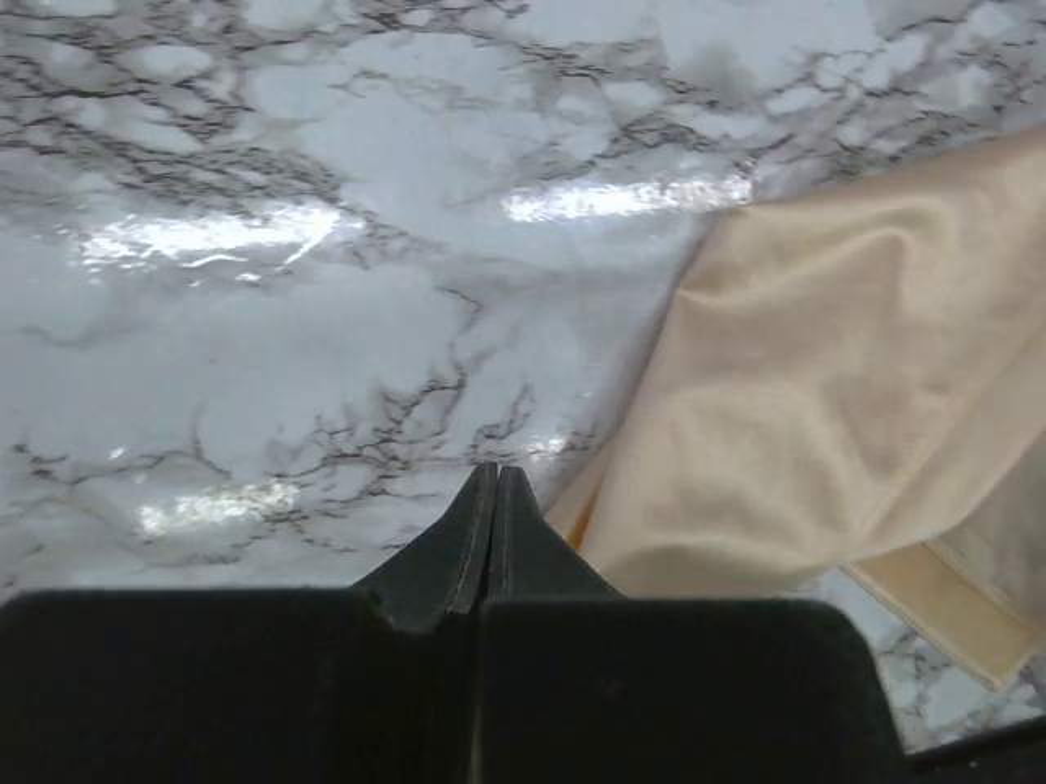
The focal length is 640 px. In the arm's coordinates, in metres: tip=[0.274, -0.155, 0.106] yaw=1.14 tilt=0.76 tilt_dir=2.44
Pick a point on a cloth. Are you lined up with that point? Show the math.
Cloth: pixel (837, 409)
Spot straight below the gripper: (451, 414)
Gap right in the image ≈ 0.138 m
Gap up in the image ≈ 0.002 m
Image right, in the arm's axes = (cos(yaw), sin(yaw)) = (cos(1.14), sin(1.14)) = (0.418, 0.909)
Image up, in the arm's axes = (-sin(yaw), cos(yaw)) = (-0.909, 0.418)
Move = gap right * image right + gap up * image up = 0.138 * (0.418, 0.909) + 0.002 * (-0.909, 0.418) = (0.056, 0.126) m
New position = tip + move = (0.274, -0.155) + (0.056, 0.126) = (0.330, -0.029) m
Distance to move = sqrt(0.056^2 + 0.126^2) = 0.138 m
Lined up (within 0.02 m)? 0.138 >= 0.02, so no
